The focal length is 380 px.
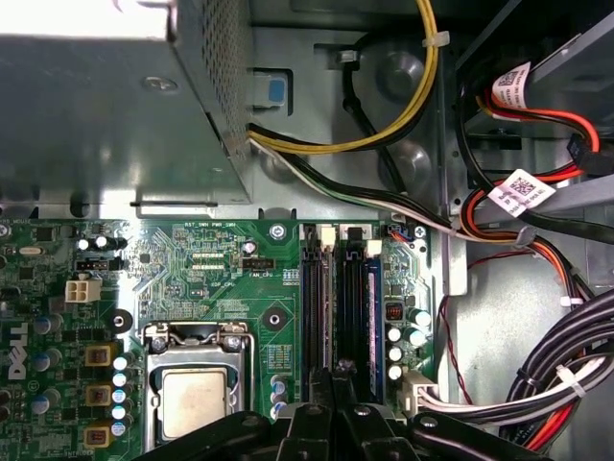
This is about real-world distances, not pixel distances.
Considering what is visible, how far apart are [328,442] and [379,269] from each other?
101mm

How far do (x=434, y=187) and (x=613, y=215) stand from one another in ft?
0.282

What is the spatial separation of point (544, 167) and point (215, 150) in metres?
0.191

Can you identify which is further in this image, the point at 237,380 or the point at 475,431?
the point at 237,380

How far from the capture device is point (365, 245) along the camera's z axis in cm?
18.4

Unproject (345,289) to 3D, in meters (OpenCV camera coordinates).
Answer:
(0.019, 0.026, 0.184)

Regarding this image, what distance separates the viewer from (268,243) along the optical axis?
0.192m

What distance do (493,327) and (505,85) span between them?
0.434 ft

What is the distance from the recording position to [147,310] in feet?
0.607

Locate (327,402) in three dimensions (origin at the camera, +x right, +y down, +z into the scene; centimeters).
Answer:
(0.7, 5.1, 11.6)

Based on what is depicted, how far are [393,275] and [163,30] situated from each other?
165 millimetres

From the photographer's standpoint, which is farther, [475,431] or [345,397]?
[345,397]

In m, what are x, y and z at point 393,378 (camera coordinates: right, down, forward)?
(0.042, 0.068, 0.180)

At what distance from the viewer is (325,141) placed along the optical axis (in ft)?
0.683

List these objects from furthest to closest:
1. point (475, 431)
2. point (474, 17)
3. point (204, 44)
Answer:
point (474, 17) → point (475, 431) → point (204, 44)

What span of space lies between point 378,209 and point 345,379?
95 mm

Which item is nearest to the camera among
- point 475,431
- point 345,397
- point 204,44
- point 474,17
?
point 204,44

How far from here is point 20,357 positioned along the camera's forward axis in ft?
0.587

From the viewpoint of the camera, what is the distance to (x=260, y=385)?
0.186 m

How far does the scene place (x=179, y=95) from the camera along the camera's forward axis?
6.8cm

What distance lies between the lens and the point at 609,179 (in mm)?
104

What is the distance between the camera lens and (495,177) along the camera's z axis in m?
0.208

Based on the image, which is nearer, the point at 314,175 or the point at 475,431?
the point at 475,431
